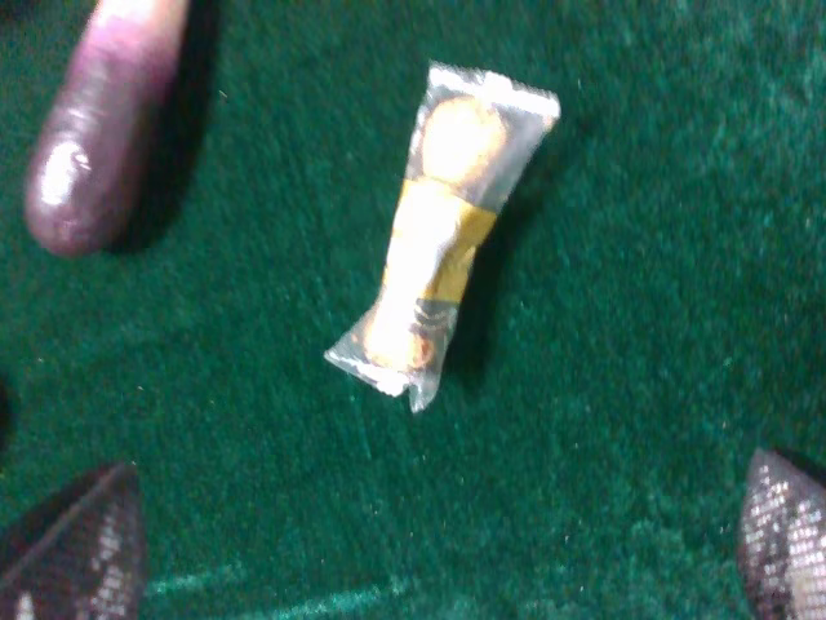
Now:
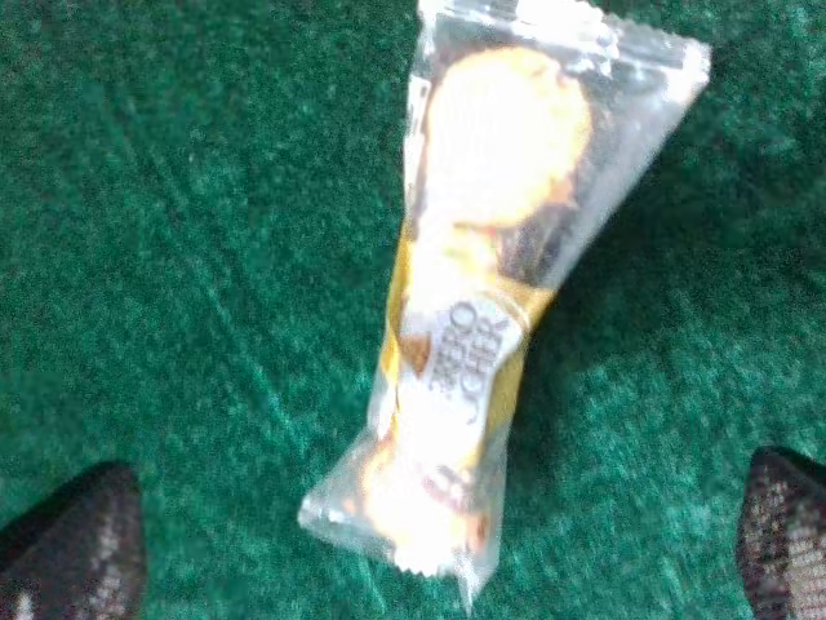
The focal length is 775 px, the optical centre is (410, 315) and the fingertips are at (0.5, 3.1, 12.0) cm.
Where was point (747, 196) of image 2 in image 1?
[600, 198]
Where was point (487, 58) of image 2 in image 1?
[456, 100]
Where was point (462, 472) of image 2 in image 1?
[417, 304]
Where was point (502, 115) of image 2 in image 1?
[459, 125]
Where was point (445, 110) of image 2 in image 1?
[434, 123]
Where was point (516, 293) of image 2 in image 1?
[457, 206]
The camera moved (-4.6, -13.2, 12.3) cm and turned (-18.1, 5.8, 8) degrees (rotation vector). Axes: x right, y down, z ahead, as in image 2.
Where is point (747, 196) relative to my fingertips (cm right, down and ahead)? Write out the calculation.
In image 1: (600, 198)
Lens distortion: small
Corrected for the turn = (600, 198) rotated by (18.1, -5.8, -8) degrees = (497, -92)
Parallax in y = -92 - 196 = -288 px
Pixels from centre = -92 - 315 = -407 px
Depth = (focal length · move down - pixels from centre · move ahead) / parallax = (775 · (-13.2) - (-407) · 12.3) / (-288) = (-10230 - (-5006.1)) / (-288) = -5223.9 / (-288) = 18.1 cm
Right of the camera = (x - centre x) · depth / focal length = (747 - 410) · 18.1 / 775 = 7.9 cm
Down from the camera = (y - centre y) · depth / focal length = (196 - 315) · 18.1 / 775 = -2.8 cm
Offset = (right, down, depth) - fingertips = (7.9, -2.8, 18.1) - (0.5, 3.1, 12.0) = (7.4, -5.9, 6.1) cm
Would the fingertips close on that exact spot? no
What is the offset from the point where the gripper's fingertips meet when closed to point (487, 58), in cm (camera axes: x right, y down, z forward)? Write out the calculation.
In image 1: (456, 100)
Lens distortion: small
Corrected for the turn = (456, 100) rotated by (18.1, -5.8, -8) degrees = (324, -199)
Parallax in y = -199 - 58 = -257 px
Pixels from centre = -199 - 315 = -514 px
Depth = (focal length · move down - pixels from centre · move ahead) / parallax = (775 · (-13.2) - (-514) · 12.3) / (-257) = (-10230 - (-6322.2)) / (-257) = -3907.8 / (-257) = 15.2 cm
Right of the camera = (x - centre x) · depth / focal length = (487 - 410) · 15.2 / 775 = 1.5 cm
Down from the camera = (y - centre y) · depth / focal length = (58 - 315) · 15.2 / 775 = -5.0 cm
Offset = (right, down, depth) - fingertips = (1.5, -5.0, 15.2) - (0.5, 3.1, 12.0) = (1.0, -8.1, 3.2) cm
Would the fingertips close on that exact spot? no
